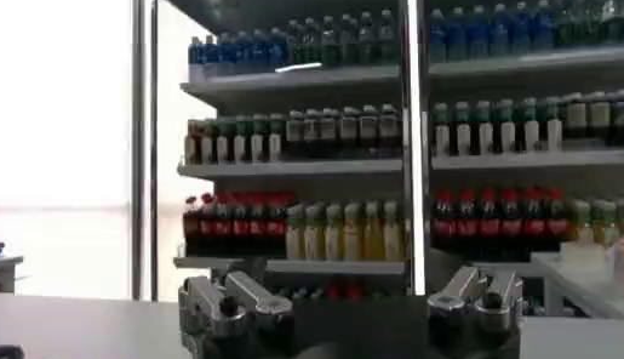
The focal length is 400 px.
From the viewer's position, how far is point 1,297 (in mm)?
833

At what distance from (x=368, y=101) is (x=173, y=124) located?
4.046 feet

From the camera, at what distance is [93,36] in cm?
253.8

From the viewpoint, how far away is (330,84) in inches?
60.92

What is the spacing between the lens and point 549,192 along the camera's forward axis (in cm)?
133.0

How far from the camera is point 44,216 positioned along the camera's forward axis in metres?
2.60

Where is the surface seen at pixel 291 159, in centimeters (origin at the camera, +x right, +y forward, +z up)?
(-7.7, 156.2, 7.7)

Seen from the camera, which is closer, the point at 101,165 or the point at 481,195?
the point at 481,195

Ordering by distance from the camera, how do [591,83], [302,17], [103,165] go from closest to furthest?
[591,83], [302,17], [103,165]

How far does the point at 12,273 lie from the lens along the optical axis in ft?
4.48

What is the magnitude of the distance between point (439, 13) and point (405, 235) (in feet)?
2.69

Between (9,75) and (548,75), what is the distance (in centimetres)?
313.0

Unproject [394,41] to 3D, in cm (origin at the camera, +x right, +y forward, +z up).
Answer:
(30.7, 146.9, 51.0)

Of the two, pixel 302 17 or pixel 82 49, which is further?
pixel 82 49

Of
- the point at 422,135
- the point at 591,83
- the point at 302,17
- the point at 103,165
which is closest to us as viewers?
the point at 422,135

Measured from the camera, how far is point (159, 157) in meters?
2.38

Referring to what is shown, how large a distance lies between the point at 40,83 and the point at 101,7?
2.053ft

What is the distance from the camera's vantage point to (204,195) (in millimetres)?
1708

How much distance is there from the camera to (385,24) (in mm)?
1493

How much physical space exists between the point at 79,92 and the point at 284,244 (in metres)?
1.85

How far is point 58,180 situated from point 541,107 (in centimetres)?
268.6

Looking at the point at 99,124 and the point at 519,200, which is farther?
the point at 99,124

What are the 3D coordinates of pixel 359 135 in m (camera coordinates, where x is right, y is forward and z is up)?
(0.176, 1.476, 0.163)
